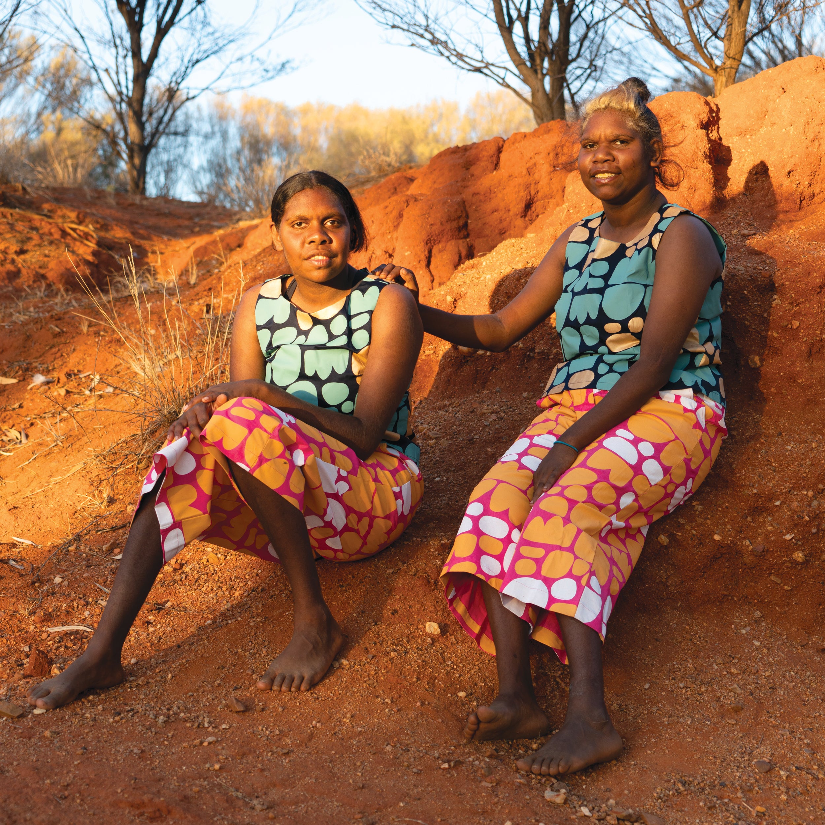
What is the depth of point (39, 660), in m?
2.24
